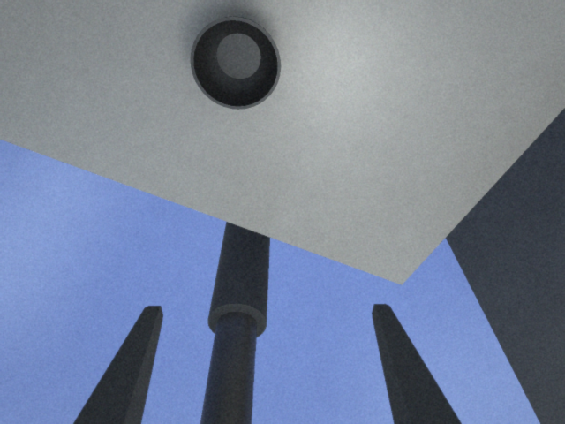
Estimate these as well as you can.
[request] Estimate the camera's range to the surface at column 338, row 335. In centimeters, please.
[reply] 214 cm
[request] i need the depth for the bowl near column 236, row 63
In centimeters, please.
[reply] 40 cm
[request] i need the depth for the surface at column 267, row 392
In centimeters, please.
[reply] 247 cm
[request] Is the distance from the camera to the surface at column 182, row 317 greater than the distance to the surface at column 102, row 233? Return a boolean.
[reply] True
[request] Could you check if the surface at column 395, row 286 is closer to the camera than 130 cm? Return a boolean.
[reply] False
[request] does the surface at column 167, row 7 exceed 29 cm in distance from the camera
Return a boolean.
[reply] True
